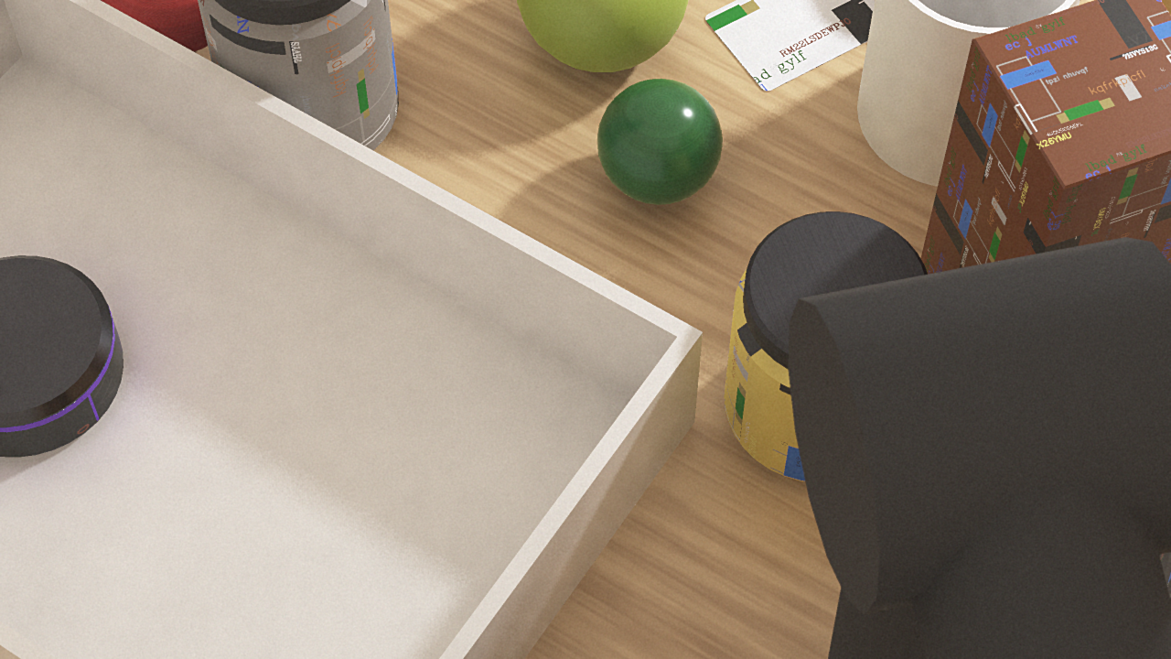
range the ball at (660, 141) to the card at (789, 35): 130 millimetres
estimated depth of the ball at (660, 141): 994 millimetres
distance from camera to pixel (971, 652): 426 millimetres
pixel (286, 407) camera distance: 980 millimetres
